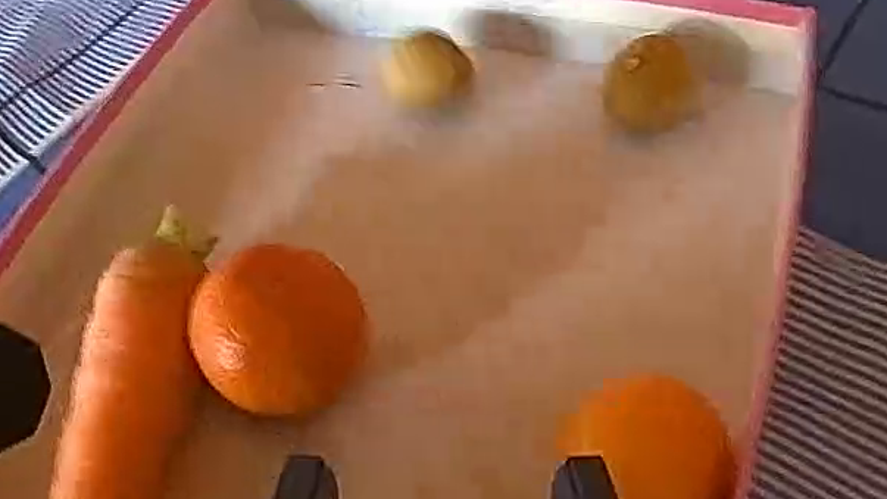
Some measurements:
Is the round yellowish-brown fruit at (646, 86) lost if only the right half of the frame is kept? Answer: No
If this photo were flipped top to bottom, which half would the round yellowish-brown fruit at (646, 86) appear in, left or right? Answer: Right
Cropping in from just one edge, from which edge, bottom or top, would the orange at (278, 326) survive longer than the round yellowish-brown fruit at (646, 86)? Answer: Top
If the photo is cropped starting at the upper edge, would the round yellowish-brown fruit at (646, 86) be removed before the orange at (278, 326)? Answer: Yes
